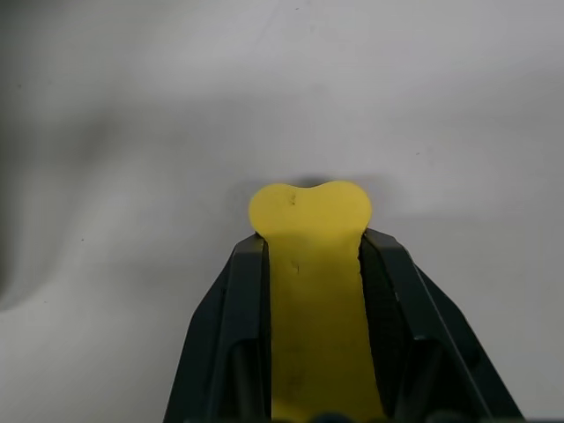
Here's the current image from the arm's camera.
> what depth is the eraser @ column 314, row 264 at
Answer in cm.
That's 8.8 centimeters.
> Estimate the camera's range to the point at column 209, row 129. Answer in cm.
I'd estimate 11.2 centimeters.
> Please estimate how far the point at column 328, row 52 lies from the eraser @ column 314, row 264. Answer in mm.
It's about 72 millimeters.
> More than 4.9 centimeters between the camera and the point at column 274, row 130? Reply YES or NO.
YES
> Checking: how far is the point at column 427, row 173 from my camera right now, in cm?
About 10.9 centimeters.
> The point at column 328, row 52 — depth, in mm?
Close to 115 millimeters.
